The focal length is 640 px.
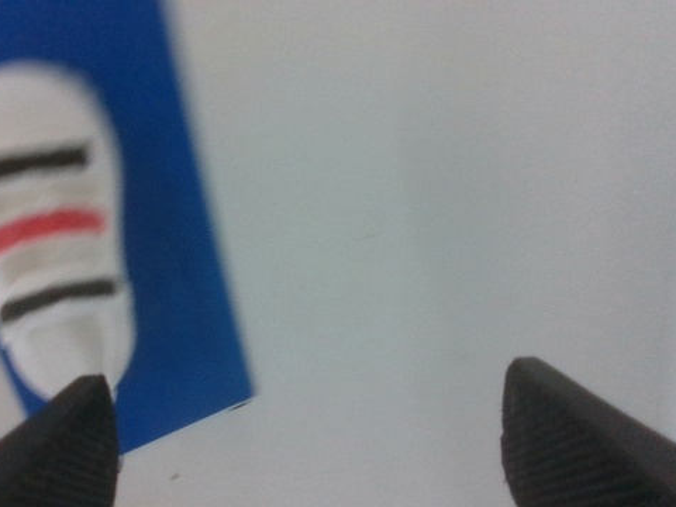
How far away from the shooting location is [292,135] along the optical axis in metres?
0.27

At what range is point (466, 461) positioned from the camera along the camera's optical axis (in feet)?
1.38

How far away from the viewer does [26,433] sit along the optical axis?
0.09m

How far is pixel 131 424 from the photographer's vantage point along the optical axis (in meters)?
0.29

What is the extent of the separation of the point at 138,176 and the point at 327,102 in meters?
0.09

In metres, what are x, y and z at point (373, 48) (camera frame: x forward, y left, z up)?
(0.274, -0.015, 0.087)

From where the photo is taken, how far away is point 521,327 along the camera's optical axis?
396mm

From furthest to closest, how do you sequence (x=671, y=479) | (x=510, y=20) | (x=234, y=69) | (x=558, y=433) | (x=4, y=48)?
(x=510, y=20) > (x=234, y=69) > (x=4, y=48) > (x=558, y=433) > (x=671, y=479)

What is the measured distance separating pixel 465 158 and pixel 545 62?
61mm

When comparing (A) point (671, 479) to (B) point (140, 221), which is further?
(B) point (140, 221)

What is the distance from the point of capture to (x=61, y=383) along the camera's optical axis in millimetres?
243

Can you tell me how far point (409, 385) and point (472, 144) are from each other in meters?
0.14

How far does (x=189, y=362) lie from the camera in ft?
0.95

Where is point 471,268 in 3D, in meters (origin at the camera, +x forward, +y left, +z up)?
(0.357, -0.073, -0.008)

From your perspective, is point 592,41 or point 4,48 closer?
point 4,48

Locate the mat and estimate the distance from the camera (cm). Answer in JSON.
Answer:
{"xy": [176, 226], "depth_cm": 26.5}

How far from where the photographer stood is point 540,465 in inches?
4.27

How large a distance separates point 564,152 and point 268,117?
176 mm
